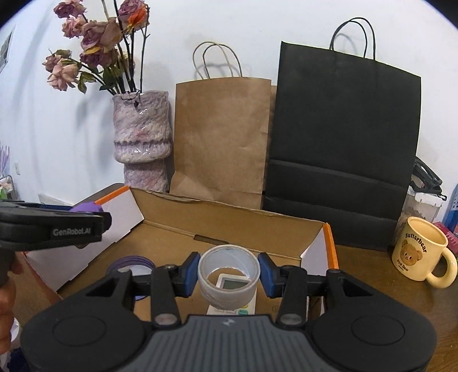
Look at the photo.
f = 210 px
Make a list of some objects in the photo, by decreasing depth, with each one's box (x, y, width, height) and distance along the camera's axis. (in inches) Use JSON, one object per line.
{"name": "pink textured vase", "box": [113, 91, 59, 101], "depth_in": 15.0}
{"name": "brown paper bag", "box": [170, 55, 101, 154], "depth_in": 14.9}
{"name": "open cardboard box", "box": [58, 189, 280, 131], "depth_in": 14.0}
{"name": "black paper bag", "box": [263, 17, 158, 233], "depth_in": 11.1}
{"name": "purple tape roll", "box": [106, 256, 49, 45], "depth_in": 10.2}
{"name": "white digital device", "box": [207, 273, 49, 43], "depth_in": 9.6}

